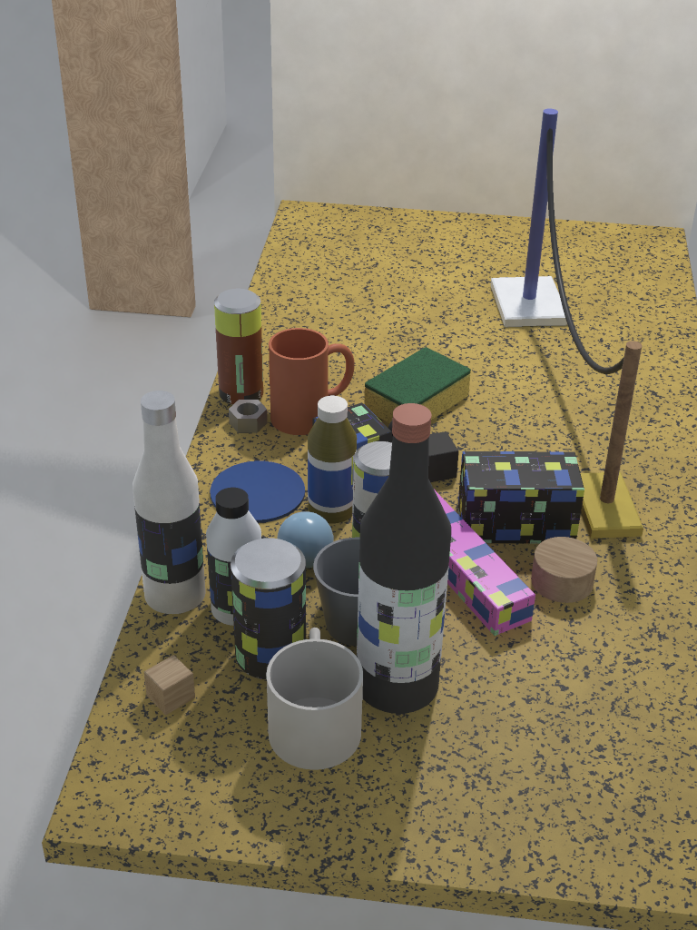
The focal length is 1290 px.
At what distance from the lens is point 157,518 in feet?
3.878

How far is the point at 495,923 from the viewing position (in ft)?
6.232

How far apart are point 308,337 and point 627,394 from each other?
38.5cm

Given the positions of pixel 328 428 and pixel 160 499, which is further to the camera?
pixel 328 428

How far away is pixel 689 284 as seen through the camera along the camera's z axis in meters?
1.783

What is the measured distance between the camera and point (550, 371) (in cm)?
160.4

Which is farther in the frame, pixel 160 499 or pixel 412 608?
pixel 160 499

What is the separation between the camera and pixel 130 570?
249.3 centimetres

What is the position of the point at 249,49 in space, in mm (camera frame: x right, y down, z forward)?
(-364, -1521, 4742)

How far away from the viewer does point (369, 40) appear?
1806 millimetres

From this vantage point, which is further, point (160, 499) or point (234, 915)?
point (234, 915)

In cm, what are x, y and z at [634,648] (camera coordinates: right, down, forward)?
(27.2, 17.4, 122.9)

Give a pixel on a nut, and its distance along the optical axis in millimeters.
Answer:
(248, 416), 1484 millimeters

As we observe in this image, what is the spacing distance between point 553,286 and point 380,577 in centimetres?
79.3

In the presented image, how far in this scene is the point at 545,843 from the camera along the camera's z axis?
105.2 centimetres

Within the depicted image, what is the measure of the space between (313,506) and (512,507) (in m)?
0.209

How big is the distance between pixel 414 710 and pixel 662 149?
1036 millimetres

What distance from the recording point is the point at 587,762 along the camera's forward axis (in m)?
1.118

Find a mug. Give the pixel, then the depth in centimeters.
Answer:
[314,686], 115.9 centimeters
